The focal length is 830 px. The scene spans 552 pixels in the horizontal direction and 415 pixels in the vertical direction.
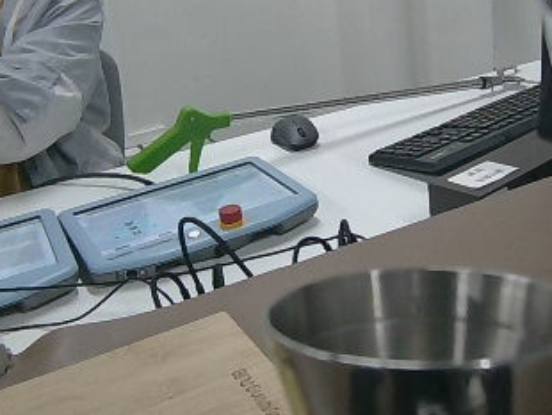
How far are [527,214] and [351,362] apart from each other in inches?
27.36

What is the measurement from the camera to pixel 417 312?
0.655 ft

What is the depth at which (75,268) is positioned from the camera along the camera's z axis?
3.238 ft

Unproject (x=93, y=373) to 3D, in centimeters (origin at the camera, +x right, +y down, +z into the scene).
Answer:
(-12.9, 11.7, 61.2)

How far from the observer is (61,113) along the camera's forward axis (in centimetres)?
130.3

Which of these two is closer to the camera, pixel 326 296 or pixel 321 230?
pixel 326 296

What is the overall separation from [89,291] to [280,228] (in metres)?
0.241

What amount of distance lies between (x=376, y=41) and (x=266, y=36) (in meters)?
0.387

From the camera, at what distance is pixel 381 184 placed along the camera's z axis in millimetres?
1179

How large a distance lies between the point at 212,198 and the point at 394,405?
101.3cm

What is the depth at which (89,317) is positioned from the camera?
3.033ft

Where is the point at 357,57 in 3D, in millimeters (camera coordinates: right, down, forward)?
(284, -526, 2876)

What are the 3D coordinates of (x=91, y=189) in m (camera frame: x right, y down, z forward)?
(-0.277, -0.028, 1.288)

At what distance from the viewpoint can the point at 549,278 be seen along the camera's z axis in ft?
2.217

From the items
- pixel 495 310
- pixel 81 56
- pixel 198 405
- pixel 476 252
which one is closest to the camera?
pixel 495 310

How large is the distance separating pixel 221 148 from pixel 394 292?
1207 millimetres

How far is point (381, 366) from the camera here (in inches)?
5.43

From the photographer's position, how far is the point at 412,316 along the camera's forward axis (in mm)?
199

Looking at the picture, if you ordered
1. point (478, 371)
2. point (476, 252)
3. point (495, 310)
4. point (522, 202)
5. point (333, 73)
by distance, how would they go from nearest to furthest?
point (478, 371)
point (495, 310)
point (476, 252)
point (522, 202)
point (333, 73)

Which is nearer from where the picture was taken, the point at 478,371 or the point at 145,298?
the point at 478,371

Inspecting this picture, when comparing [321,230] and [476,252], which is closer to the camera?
[476,252]

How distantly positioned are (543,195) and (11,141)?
0.774 m

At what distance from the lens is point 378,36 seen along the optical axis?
8.777 feet
